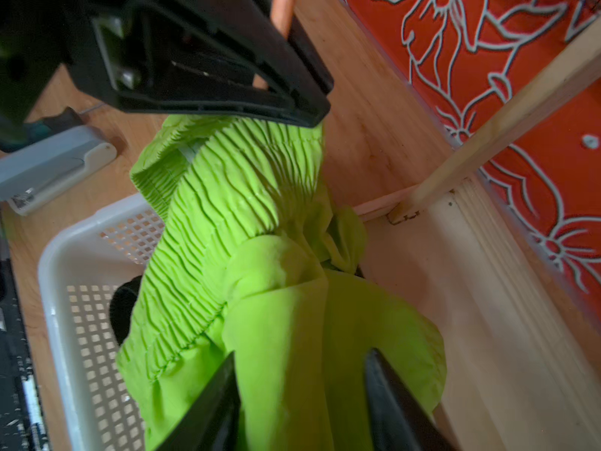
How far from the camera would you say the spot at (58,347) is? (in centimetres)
23.2 centimetres
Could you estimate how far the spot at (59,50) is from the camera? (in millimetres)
76 millimetres
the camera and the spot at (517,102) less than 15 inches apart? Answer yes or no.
yes
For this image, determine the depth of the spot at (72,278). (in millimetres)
272 millimetres
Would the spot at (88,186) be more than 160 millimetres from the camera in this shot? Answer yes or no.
yes
